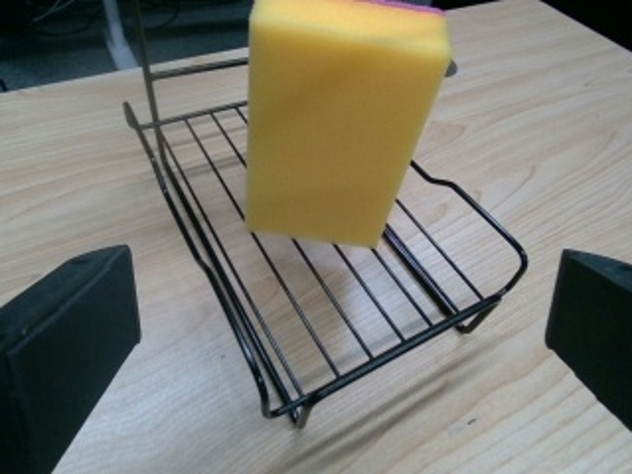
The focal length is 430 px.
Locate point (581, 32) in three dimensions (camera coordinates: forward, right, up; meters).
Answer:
(0.518, 0.314, 0.242)

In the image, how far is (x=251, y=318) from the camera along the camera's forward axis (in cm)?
23.0

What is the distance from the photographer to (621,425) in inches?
8.80

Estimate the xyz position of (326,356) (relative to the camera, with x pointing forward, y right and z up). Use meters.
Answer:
(0.213, 0.005, -0.059)

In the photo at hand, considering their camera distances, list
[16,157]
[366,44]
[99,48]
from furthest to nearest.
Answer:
[99,48] → [16,157] → [366,44]

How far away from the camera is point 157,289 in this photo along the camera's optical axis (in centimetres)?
23.2

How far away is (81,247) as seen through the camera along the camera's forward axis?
0.241 meters

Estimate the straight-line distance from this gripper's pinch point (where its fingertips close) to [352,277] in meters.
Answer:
0.144

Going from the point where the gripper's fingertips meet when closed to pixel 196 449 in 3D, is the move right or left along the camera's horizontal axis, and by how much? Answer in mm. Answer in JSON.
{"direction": "left", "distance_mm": 58}

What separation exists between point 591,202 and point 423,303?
0.576 ft

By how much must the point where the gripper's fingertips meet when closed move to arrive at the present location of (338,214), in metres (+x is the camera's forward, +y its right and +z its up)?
(0.089, 0.006, 0.018)

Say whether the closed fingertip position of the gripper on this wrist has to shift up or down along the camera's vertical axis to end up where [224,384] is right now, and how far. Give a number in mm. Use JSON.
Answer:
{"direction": "down", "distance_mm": 64}

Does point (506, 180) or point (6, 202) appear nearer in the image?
point (6, 202)

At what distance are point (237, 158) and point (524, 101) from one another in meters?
0.278

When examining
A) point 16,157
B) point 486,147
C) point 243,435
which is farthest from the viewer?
point 486,147

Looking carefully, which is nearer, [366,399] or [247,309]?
[366,399]

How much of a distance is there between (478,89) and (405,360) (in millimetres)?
288

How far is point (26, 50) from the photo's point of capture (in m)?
1.363

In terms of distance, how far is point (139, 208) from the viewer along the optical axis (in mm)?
264

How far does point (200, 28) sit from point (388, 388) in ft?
5.816

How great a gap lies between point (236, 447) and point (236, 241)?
0.115 meters

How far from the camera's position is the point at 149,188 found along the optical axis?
0.901ft

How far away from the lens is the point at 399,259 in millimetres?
269

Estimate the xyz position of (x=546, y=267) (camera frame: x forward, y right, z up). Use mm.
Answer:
(282, 148, -20)

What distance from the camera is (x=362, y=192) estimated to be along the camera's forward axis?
19.2cm

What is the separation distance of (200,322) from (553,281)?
8.60 inches
